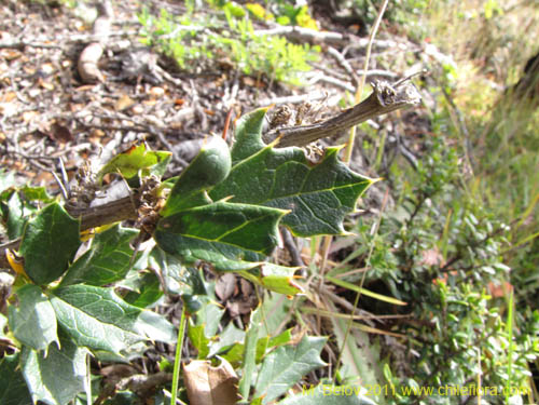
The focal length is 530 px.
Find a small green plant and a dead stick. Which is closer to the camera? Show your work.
Small green plant: pixel (225, 43), depth ≈ 50.5 cm
Dead stick: pixel (350, 115), depth ≈ 16.3 cm
Comparison: 16.3 < 50.5
Answer: dead stick
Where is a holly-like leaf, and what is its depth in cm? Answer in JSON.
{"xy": [291, 180], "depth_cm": 16.6}
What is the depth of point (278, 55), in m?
0.50
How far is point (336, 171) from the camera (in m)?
0.17
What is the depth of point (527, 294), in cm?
41.7
